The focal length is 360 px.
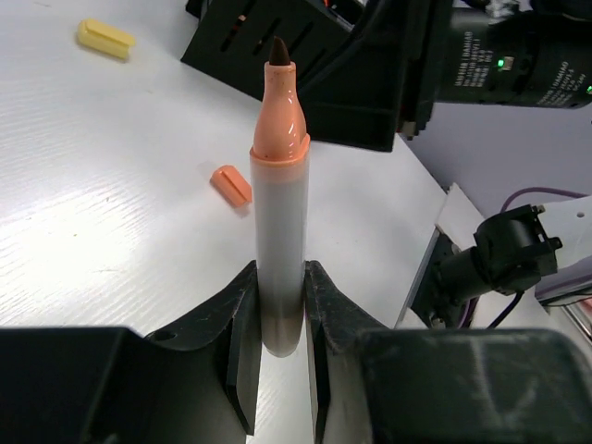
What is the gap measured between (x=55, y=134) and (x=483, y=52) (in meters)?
0.293

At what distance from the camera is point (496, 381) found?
0.031m

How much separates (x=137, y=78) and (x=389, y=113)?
10.03 inches

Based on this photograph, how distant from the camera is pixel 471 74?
0.212m

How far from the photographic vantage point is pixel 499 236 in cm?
42.0

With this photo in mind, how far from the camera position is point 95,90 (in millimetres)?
304

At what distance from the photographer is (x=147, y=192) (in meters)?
0.290

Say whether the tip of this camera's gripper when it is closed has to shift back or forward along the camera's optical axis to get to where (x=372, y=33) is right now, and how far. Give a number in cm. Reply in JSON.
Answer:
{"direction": "forward", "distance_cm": 3.9}

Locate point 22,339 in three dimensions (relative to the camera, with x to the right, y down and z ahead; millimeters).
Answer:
(-26, 11, 34)

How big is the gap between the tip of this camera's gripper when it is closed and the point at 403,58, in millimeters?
130

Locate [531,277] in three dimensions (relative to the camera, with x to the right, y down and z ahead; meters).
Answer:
(0.264, 0.057, 0.406)

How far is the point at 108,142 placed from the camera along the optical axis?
289 mm

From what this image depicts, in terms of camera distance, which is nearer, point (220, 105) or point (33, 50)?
point (33, 50)

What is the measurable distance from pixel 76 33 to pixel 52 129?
11.5 centimetres

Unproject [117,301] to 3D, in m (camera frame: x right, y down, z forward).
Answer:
(-0.120, 0.049, 0.238)

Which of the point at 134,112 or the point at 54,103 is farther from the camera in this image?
the point at 134,112

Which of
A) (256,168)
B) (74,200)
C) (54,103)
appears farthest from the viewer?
(54,103)

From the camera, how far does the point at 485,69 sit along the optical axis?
0.210 m

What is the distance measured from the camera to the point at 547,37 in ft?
0.662

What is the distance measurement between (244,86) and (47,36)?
19.2 cm

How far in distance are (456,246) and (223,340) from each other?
1.906 ft

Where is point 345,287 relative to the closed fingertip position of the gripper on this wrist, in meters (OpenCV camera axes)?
(0.055, 0.047, 0.235)

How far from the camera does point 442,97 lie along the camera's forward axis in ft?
0.749

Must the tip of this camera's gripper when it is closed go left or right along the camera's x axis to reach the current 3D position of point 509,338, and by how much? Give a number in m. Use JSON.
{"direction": "right", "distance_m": 0.026}

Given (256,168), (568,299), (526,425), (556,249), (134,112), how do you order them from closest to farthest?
(526,425) < (256,168) < (134,112) < (556,249) < (568,299)

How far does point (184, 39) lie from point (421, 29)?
32.1 cm

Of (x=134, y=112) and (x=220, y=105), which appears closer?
(x=134, y=112)
